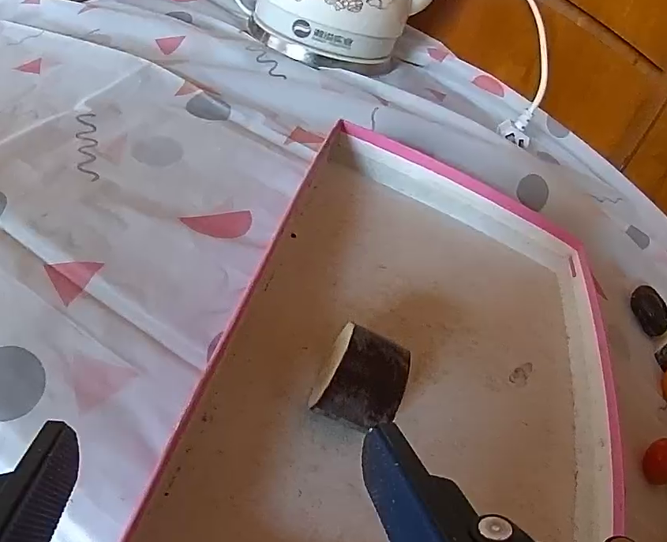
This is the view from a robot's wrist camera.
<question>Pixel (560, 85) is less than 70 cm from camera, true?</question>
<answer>yes</answer>
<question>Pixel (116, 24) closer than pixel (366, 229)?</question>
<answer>no</answer>
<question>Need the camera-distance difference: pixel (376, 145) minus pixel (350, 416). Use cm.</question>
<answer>13.6</answer>
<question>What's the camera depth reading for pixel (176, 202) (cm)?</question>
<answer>24.4</answer>
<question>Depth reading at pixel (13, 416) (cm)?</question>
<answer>14.0</answer>
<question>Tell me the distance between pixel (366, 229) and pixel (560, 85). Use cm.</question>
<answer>38.9</answer>
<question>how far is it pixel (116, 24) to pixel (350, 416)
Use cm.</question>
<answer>40.6</answer>
